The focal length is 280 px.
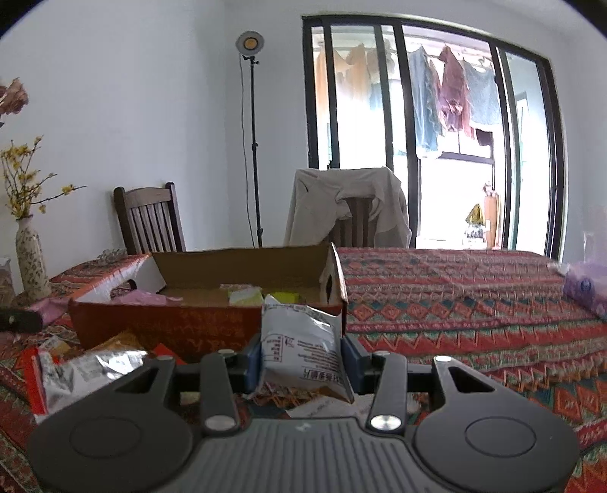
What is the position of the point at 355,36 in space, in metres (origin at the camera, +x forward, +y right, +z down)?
(1.721, 0.430, -2.008)

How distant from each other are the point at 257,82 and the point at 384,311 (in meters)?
1.985

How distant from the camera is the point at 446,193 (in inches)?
126.81

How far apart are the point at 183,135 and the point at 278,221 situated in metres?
0.905

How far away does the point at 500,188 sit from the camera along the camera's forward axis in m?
3.081

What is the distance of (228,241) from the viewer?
6.416ft

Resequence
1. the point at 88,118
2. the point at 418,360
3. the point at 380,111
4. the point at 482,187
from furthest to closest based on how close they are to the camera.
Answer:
the point at 482,187, the point at 380,111, the point at 88,118, the point at 418,360

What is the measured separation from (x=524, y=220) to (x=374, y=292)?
7.963 ft

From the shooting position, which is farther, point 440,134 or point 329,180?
point 440,134

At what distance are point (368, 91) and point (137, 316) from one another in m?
2.559

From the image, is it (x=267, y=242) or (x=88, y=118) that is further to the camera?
(x=267, y=242)

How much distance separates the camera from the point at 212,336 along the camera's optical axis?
0.245 metres

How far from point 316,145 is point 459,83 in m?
1.706

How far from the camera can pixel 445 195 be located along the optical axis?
322.6 cm

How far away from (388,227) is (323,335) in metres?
1.096

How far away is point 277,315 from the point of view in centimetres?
13.7

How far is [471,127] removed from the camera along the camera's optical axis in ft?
8.485

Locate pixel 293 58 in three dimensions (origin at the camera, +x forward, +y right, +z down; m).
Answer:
(1.647, -0.081, -1.599)

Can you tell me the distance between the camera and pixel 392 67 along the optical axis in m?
1.694

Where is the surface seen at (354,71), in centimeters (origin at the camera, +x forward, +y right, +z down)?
(200.3, 43.7, -178.9)

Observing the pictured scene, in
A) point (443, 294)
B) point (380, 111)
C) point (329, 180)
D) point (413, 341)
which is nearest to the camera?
point (413, 341)

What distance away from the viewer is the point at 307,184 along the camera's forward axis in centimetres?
120.3

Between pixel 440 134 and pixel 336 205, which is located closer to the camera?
pixel 336 205
